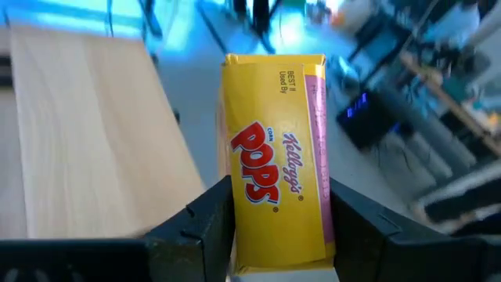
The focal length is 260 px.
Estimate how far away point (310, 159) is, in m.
0.082
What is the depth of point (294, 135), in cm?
8.2
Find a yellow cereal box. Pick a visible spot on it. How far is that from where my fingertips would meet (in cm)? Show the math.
Where the fingertips would meet: at (281, 185), depth: about 10.9 cm
Yellow cereal box: at (274, 84), depth: about 8.3 cm
Forward = object depth - fingertip depth = 8.3 - 10.9 = -2.6 cm
Right of the fingertips: about -0.5 cm
Down from the fingertips: about -3.7 cm
Total distance = sqrt(forward^2 + right^2 + down^2) = sqrt((-2.6)^2 + (-0.5)^2 + (-3.7)^2) = 4.5 cm
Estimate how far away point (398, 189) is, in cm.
254.6
